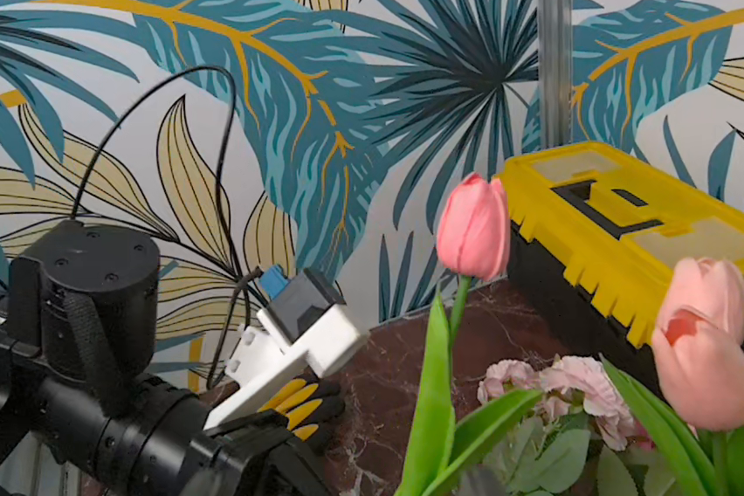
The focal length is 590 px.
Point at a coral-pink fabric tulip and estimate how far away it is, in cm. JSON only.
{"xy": [711, 386], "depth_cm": 21.8}
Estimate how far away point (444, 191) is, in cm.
87.6
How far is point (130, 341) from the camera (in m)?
0.30
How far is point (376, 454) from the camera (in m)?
0.61
